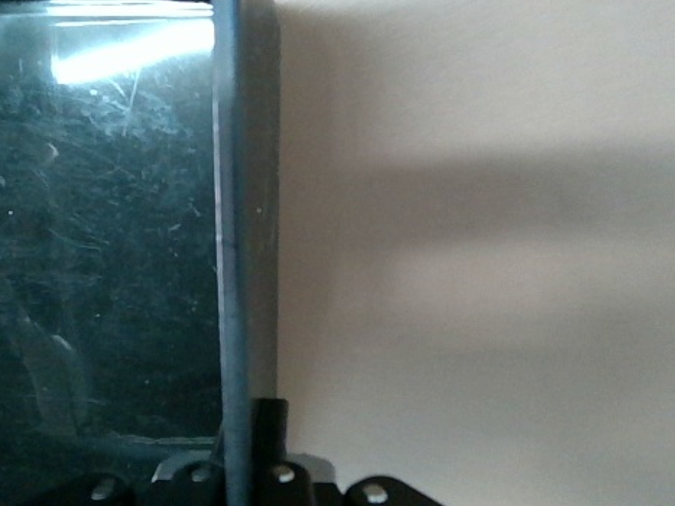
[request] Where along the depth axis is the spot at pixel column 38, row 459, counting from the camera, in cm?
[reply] 24.6 centimeters.
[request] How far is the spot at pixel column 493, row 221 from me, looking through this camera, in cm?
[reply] 20.5 centimeters.
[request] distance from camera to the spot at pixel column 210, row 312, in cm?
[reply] 22.3 centimeters.
